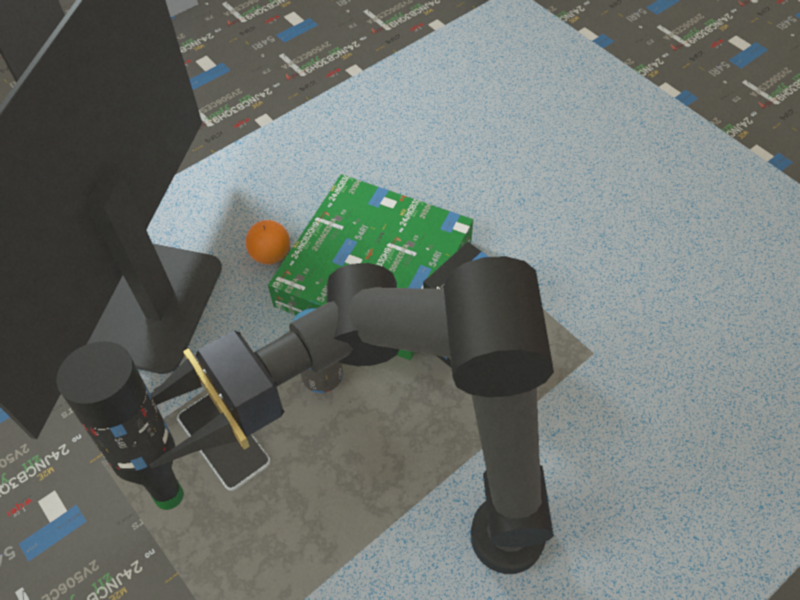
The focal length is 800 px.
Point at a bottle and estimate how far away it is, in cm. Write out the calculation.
Location: (121, 417)
Edges: (98, 447), (157, 407)
Size in pixels = sqrt((157 - 98)^2 + (447 - 407)^2) = 71 px
True size ≈ 5.8 cm
Depth = focal length * true size / size in pixels = 800 * 5.8 / 71 = 65.4 cm
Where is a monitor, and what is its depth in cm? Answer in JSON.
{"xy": [84, 208], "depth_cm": 100.8}
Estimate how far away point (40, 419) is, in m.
1.002
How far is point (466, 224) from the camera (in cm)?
125.6
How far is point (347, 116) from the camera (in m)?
1.477
